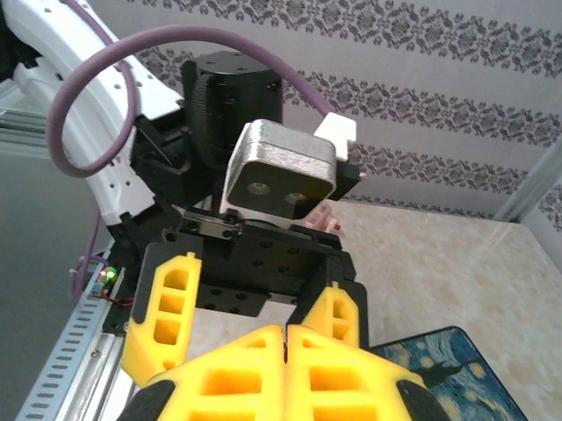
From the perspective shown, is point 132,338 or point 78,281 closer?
point 132,338

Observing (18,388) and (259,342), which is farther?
(18,388)

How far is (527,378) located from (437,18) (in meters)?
0.580

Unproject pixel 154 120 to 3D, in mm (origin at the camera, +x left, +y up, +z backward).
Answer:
(104, 77, -283)

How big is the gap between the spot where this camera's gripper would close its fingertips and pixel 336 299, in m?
0.092

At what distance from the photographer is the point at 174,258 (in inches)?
6.30

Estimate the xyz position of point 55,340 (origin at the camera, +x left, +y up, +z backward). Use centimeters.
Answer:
(29.3, -16.5, -44.4)

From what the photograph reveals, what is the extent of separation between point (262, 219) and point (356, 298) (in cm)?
6.7

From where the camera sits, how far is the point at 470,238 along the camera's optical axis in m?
0.724

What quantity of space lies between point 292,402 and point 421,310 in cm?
57.4

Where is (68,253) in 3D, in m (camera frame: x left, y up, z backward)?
(0.338, -0.062, -0.543)

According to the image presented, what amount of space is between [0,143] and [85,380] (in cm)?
58.1

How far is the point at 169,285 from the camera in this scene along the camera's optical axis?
16.0cm

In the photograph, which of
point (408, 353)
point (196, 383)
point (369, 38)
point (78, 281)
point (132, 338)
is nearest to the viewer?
point (196, 383)

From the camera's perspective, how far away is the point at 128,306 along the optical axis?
486 millimetres

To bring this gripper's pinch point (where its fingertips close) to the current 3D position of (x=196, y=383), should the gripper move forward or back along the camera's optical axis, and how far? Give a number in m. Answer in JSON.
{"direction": "back", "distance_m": 0.030}

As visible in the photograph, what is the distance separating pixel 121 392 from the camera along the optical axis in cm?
41.3

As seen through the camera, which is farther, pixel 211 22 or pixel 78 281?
pixel 211 22

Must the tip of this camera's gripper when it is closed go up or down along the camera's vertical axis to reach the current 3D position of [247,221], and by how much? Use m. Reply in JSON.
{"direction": "up", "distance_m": 0.031}

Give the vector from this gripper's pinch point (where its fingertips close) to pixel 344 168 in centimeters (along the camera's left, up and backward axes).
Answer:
(-2.7, 5.5, -5.7)

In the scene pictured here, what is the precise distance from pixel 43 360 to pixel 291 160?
0.462 meters

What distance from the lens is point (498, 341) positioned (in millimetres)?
546

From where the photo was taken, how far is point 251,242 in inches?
7.34

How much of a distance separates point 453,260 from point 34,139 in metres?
0.910

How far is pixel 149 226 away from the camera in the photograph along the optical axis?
1.408 feet

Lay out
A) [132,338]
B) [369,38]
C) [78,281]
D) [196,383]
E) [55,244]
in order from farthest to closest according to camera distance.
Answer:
[369,38], [55,244], [78,281], [132,338], [196,383]

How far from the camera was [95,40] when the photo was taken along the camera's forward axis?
12.12 inches
